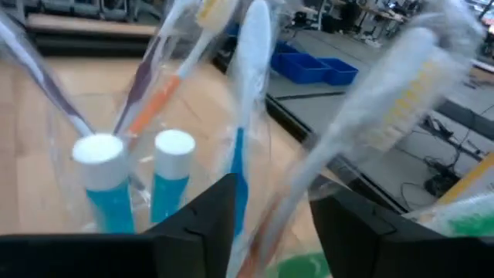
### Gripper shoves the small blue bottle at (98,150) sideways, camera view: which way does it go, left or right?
Left

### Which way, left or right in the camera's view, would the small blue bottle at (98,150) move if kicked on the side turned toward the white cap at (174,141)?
Left

